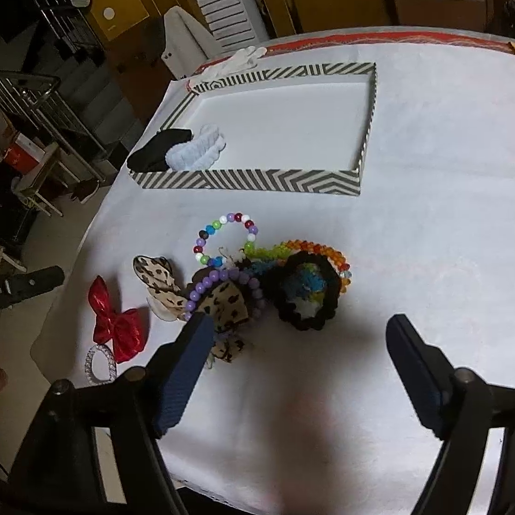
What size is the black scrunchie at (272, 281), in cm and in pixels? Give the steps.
True span ≈ 5.9 cm
Opposite edges: (286, 262), (326, 321)
Span in pixels = √((326 − 286)² + (321 − 262)²) = 71 px
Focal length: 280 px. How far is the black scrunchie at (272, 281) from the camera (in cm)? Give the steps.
Depth = focal length × true span ÷ span in pixels = 280 × 5.9 ÷ 71 = 23.3 cm
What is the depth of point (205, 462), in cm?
18.3
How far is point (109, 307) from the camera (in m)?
0.262
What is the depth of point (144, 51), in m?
0.831
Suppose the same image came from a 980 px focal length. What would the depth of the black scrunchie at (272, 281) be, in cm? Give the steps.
Depth = focal length × true span ÷ span in pixels = 980 × 5.9 ÷ 71 = 81.4 cm
